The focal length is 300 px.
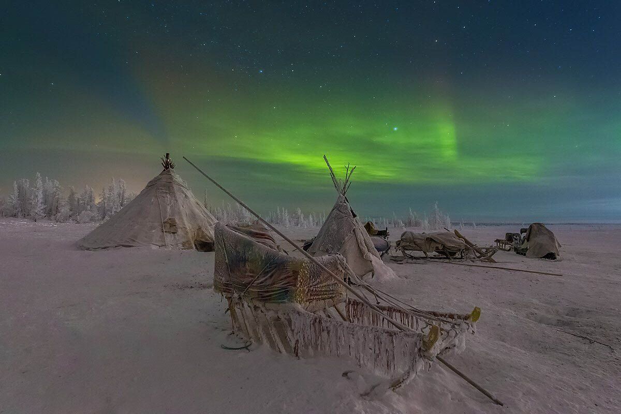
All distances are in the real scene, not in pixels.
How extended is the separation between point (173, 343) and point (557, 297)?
819cm

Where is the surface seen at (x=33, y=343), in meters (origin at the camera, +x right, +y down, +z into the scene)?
(-3.98, 1.96, 4.25)

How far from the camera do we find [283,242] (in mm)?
20172

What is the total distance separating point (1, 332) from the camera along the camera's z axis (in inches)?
181

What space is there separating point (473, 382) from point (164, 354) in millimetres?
3720

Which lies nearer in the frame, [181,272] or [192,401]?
[192,401]

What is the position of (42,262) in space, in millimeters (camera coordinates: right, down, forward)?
(-9215, 1914, 10172)

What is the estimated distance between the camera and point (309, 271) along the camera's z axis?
13.5 feet

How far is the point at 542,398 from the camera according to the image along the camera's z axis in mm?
3027

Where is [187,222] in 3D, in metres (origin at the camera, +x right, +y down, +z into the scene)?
(-5.97, 0.76, 14.29)

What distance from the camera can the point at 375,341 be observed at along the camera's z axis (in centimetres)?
297

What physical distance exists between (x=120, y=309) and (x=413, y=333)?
5.56 meters

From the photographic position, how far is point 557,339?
4.59 meters

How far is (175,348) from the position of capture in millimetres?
4125

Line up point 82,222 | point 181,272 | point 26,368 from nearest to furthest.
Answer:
point 26,368
point 181,272
point 82,222

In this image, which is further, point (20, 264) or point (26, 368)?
point (20, 264)

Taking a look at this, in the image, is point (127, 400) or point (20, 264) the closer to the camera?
point (127, 400)

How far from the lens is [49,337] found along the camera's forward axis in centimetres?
445

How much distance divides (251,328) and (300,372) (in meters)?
1.33

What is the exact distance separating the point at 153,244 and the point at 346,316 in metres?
11.1

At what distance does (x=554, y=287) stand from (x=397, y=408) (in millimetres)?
7683

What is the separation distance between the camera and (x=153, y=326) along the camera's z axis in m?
4.88

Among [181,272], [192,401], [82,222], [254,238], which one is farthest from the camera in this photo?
[82,222]
